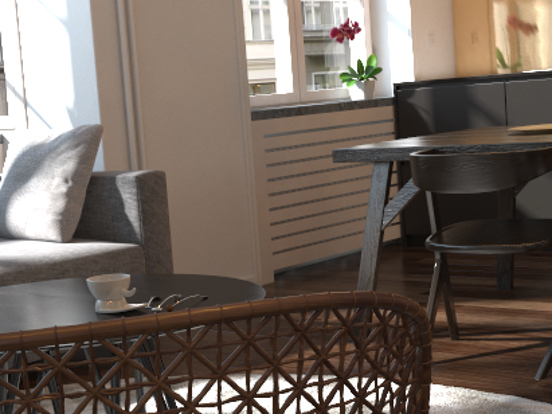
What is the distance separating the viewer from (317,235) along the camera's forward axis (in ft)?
19.4

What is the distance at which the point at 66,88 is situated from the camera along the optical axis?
15.9ft

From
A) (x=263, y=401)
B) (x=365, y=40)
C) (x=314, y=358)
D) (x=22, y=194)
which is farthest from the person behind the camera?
(x=365, y=40)

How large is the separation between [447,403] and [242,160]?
2.39 metres

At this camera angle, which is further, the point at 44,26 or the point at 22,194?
the point at 44,26

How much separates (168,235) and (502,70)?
3.15 meters

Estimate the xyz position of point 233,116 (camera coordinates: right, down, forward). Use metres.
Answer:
(-0.20, -0.41, 5.41)

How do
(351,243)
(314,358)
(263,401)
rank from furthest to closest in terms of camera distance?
(351,243) > (263,401) > (314,358)

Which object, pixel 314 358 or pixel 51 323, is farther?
pixel 51 323

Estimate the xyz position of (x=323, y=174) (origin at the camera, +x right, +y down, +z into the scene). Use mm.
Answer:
(229, -162, 5942)

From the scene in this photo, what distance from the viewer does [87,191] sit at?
428cm

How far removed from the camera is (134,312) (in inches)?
94.8

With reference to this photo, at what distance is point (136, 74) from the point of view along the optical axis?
4874 millimetres

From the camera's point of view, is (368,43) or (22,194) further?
(368,43)

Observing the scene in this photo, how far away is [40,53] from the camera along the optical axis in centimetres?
493

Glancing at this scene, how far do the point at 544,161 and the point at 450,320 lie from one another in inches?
31.0

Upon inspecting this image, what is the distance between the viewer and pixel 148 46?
16.3 ft

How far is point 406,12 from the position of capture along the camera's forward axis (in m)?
6.58

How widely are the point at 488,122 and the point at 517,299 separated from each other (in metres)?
1.52

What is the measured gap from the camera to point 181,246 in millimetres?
5145

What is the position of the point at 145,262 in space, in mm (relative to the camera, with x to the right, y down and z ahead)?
(-460, 197, 4165)

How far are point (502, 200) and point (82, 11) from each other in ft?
6.14

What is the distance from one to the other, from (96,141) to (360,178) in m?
2.33
